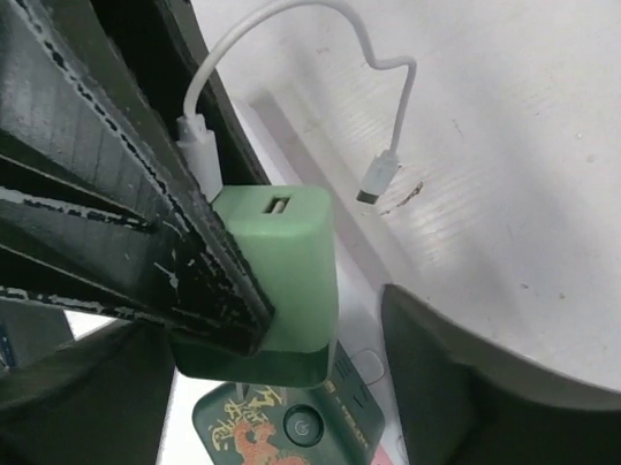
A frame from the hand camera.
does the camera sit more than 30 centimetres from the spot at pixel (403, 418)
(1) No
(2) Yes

(1) No

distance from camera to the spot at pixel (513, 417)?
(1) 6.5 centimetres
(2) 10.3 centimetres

(1) 6.5 centimetres

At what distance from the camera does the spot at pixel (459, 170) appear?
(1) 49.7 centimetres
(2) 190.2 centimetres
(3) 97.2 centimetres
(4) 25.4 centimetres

(4) 25.4 centimetres

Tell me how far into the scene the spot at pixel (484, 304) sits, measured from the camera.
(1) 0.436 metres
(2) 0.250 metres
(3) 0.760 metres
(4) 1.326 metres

(2) 0.250 metres

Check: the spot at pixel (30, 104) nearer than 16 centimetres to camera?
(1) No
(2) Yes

(2) Yes

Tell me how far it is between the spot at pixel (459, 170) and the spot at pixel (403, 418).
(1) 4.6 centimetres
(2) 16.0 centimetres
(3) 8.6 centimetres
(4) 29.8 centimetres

(2) 16.0 centimetres

